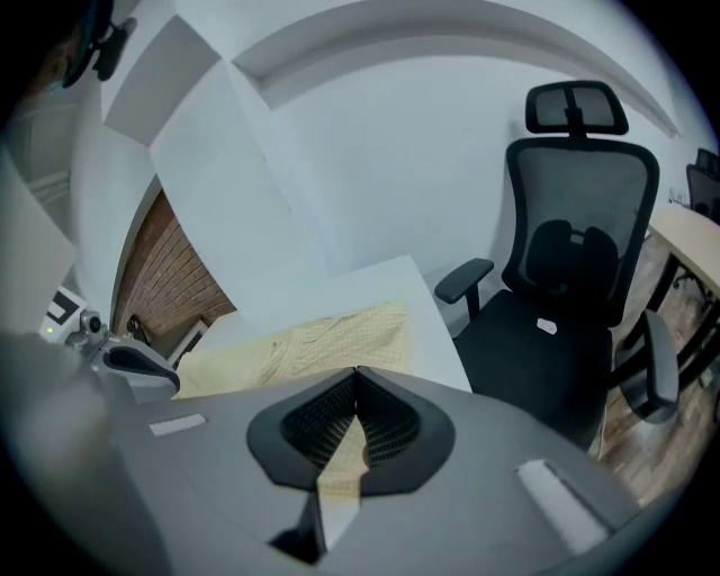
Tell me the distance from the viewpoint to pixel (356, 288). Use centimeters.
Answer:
Around 37.9 cm.
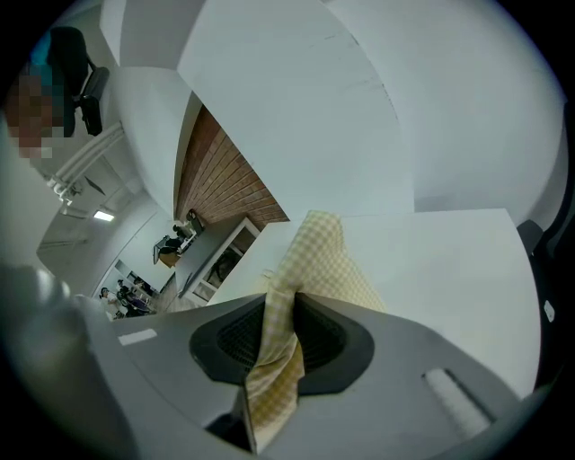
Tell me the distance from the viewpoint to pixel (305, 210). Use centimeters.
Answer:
Around 43.3 cm.
